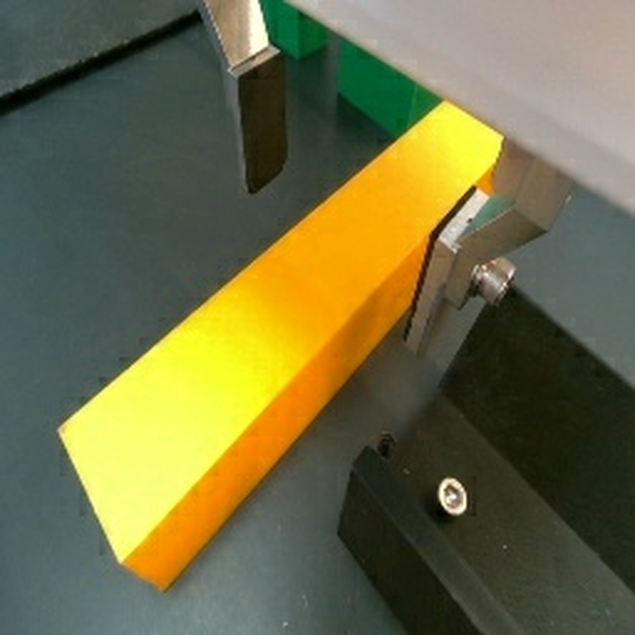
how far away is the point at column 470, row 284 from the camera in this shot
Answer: Roughly 113 millimeters
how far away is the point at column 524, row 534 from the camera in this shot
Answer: Roughly 129 millimeters
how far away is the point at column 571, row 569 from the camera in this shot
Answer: Roughly 125 millimeters
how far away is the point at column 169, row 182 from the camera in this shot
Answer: Roughly 216 millimeters
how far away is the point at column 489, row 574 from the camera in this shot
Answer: Roughly 123 millimeters
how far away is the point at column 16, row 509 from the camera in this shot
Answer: Roughly 135 millimeters
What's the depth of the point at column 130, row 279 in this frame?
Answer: Roughly 183 millimeters
